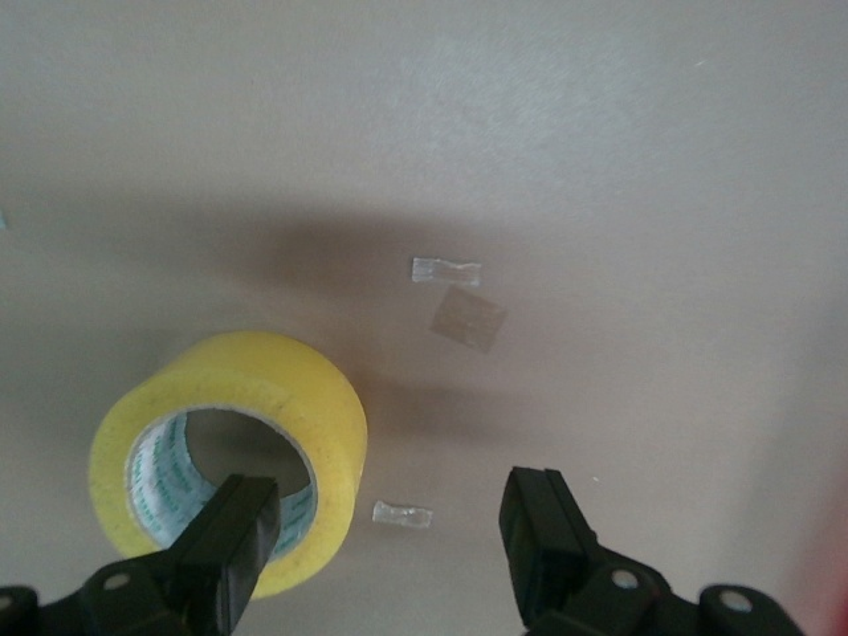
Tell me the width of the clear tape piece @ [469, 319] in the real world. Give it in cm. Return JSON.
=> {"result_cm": 3.1}
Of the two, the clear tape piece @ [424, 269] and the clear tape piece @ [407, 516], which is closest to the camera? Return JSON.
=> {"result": "clear tape piece @ [424, 269]"}
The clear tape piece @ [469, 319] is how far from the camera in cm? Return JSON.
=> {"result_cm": 23.9}
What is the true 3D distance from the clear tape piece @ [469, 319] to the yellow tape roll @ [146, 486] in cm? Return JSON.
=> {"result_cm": 15.9}
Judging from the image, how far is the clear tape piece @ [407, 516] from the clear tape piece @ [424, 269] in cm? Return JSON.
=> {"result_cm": 13.1}
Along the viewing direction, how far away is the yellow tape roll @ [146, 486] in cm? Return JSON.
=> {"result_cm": 21.8}
